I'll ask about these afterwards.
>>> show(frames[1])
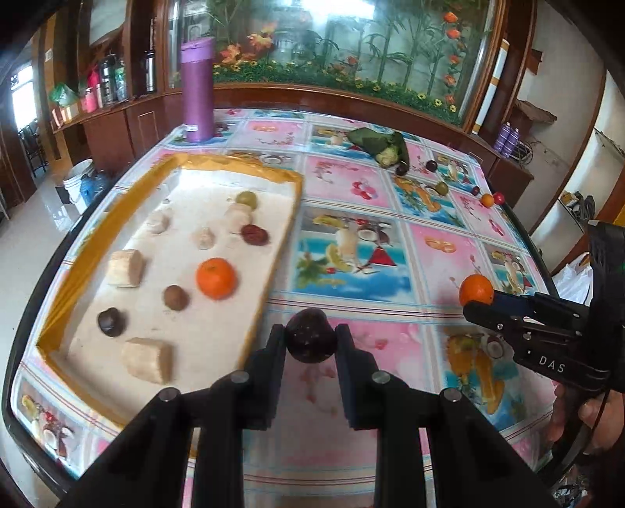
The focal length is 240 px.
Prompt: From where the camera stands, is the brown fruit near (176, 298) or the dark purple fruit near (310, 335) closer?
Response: the dark purple fruit

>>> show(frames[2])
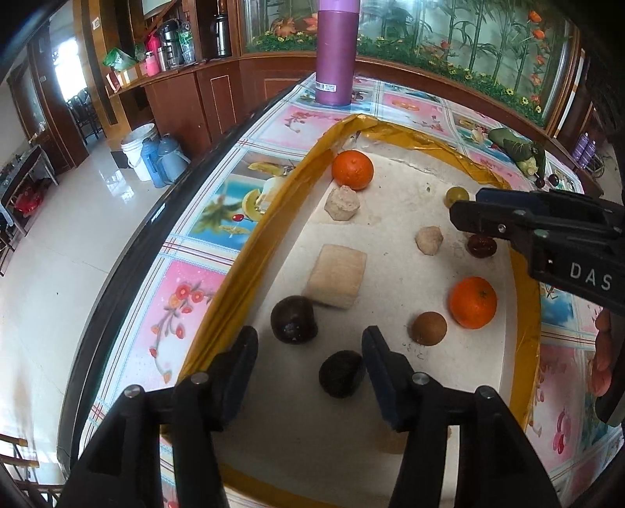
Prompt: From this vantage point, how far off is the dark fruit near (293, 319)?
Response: about 0.124 meters

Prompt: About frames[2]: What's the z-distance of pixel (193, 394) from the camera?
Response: about 0.064 meters

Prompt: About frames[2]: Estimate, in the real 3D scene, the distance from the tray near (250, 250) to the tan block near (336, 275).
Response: about 0.047 meters

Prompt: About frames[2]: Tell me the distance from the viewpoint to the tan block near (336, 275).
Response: about 0.127 meters

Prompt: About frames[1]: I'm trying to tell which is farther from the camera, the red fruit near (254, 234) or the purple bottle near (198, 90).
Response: the purple bottle

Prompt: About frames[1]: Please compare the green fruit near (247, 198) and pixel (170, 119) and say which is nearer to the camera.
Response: the green fruit near (247, 198)

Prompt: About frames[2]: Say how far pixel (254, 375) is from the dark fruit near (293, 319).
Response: about 0.042 meters

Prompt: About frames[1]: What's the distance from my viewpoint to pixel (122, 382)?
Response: about 0.135 meters

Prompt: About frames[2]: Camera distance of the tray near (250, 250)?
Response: about 0.117 meters

